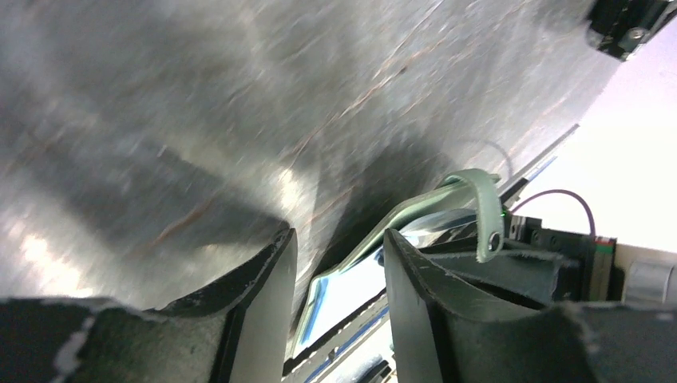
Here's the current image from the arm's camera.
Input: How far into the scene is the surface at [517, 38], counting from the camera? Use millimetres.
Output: 189 mm
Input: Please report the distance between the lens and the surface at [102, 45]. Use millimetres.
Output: 63 mm
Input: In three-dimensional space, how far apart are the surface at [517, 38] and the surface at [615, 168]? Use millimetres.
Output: 600 mm
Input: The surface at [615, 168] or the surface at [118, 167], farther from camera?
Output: the surface at [615, 168]
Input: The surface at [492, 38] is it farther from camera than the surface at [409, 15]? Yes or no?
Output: yes
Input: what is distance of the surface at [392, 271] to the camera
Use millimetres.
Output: 121 mm
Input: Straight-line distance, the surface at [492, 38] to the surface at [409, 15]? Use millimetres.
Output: 74 mm
